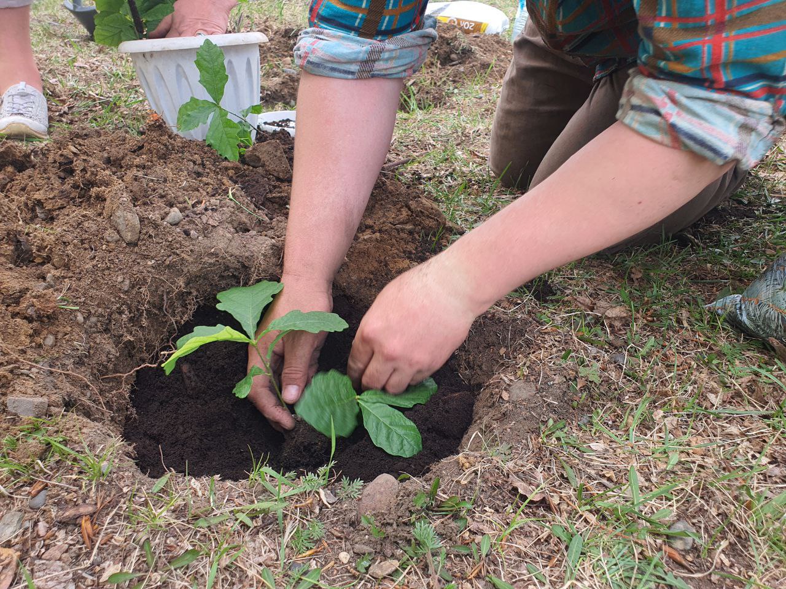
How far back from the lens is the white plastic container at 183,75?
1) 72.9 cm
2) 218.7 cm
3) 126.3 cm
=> 3) 126.3 cm
